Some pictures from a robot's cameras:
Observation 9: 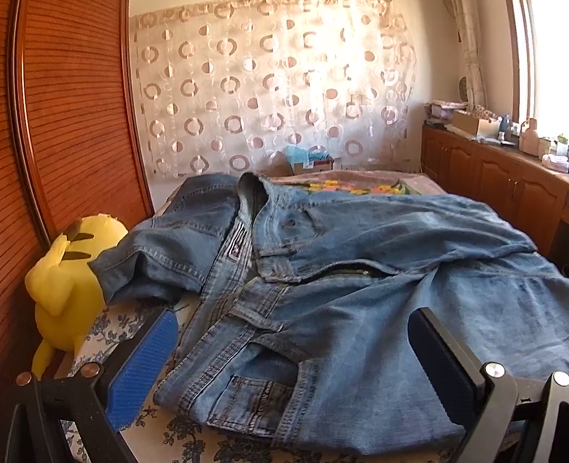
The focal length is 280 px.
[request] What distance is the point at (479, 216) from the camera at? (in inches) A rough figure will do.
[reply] 16 in
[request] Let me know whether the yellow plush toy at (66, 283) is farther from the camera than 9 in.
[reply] Yes
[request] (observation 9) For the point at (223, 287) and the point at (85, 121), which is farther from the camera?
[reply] The point at (85, 121)
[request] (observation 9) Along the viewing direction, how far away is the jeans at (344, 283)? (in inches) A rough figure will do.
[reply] 11 in
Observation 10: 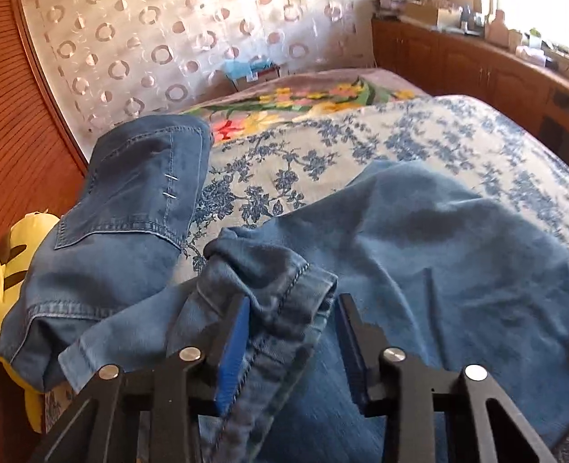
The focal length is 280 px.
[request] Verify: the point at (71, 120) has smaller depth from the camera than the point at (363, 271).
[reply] No
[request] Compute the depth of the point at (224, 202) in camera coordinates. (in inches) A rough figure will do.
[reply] 10 in
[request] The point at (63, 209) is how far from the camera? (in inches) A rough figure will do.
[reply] 29 in
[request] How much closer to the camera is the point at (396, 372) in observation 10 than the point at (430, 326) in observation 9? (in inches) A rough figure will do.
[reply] 1 in
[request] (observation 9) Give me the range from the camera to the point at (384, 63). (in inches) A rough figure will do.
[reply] 69 in
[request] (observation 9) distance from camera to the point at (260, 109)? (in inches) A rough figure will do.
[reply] 75 in
